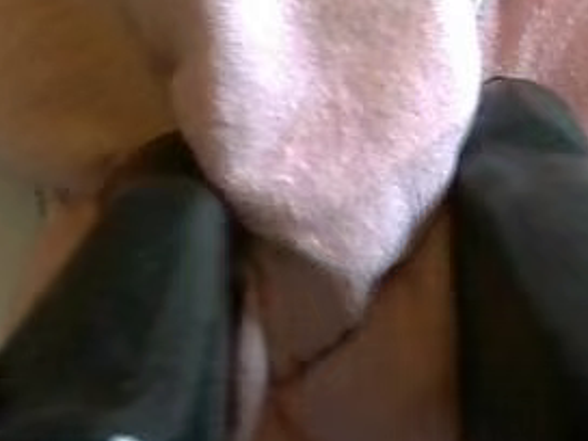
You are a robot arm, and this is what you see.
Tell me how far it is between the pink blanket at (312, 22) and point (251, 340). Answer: around 0.030 m
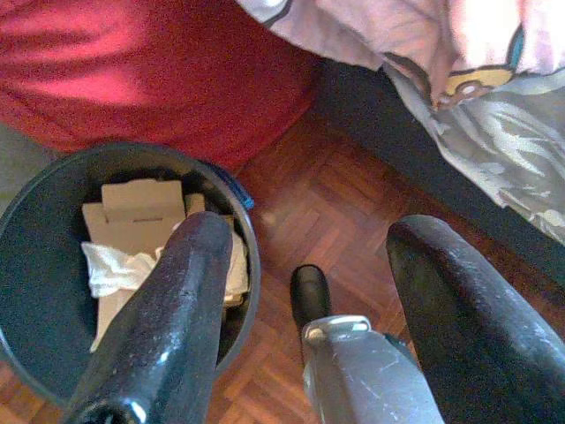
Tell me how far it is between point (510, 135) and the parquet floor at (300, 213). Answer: around 0.380 m
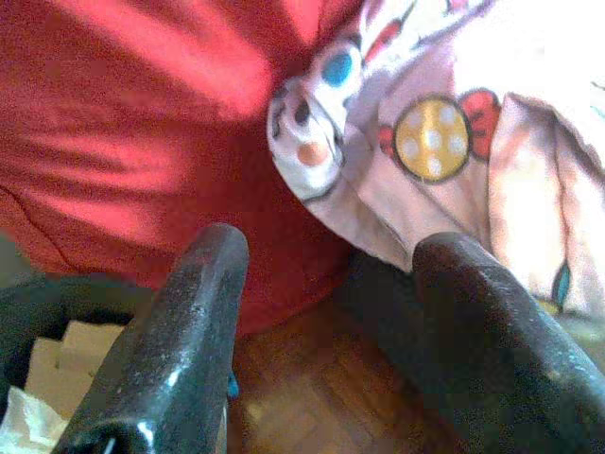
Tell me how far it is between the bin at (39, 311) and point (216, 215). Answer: around 0.197 m
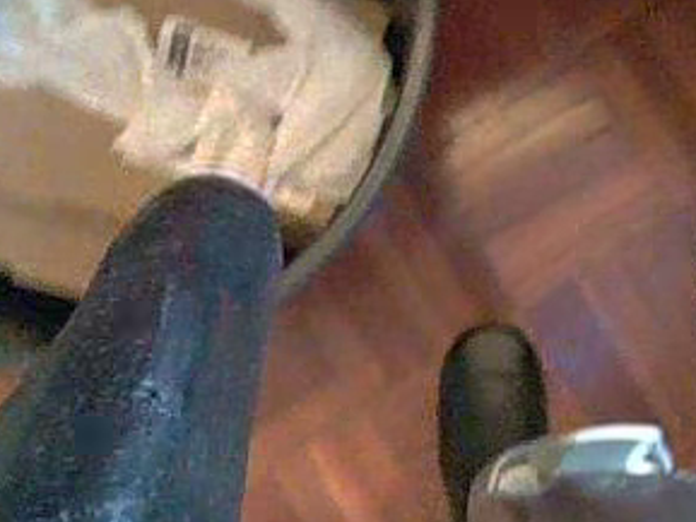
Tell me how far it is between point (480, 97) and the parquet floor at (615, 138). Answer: around 0.096 m
